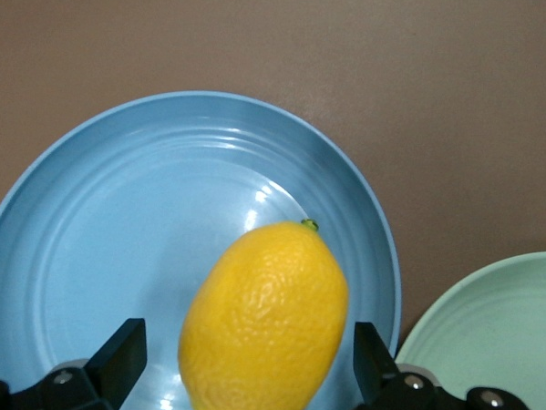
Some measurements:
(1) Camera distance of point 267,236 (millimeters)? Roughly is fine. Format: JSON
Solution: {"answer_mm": 141}
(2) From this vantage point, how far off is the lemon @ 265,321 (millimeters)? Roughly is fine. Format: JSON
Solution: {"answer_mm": 121}
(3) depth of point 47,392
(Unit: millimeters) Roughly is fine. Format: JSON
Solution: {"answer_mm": 98}
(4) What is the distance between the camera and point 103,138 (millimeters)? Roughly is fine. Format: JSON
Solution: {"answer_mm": 188}
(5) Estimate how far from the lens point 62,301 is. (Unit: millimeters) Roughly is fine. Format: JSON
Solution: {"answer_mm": 176}
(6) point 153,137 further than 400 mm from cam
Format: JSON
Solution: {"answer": false}
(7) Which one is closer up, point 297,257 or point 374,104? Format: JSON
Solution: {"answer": "point 297,257"}
